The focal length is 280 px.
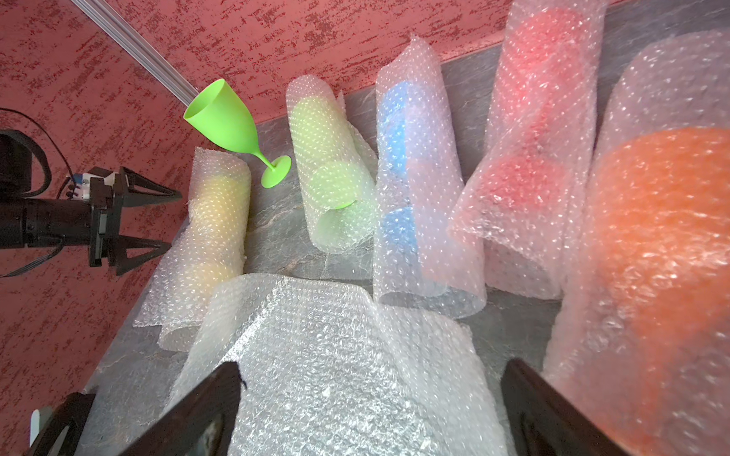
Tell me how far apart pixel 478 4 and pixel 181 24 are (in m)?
0.57

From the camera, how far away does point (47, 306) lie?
1.745 feet

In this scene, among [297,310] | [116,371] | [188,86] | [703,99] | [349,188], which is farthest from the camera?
[188,86]

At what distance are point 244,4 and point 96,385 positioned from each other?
0.67 metres

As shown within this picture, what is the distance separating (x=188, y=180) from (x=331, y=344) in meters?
0.65

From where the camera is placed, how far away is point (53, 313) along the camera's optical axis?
21.20 inches

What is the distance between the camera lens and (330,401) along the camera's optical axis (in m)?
0.28

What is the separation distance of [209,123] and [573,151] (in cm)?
45.8

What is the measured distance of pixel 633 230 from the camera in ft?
0.54

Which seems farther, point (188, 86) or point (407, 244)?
point (188, 86)

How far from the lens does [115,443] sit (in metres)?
0.40

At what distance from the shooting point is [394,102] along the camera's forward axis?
0.32 m

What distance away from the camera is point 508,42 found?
29.0 cm

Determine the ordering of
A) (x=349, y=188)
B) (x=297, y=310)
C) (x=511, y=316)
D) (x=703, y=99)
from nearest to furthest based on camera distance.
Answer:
(x=703, y=99)
(x=511, y=316)
(x=349, y=188)
(x=297, y=310)

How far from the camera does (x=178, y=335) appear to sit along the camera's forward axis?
0.38 metres

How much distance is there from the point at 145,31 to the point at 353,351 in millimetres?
770

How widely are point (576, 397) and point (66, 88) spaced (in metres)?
0.87

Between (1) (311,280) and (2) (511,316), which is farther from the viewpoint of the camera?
(1) (311,280)

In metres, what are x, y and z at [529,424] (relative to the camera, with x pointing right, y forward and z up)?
(0.046, 0.080, -0.051)

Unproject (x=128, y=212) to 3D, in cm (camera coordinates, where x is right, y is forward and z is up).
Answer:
(-52.5, 63.3, 3.3)

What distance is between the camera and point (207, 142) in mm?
784

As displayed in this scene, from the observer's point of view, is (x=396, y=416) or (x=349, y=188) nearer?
(x=396, y=416)

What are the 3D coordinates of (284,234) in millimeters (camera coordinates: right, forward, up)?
(-126, 450, -10)
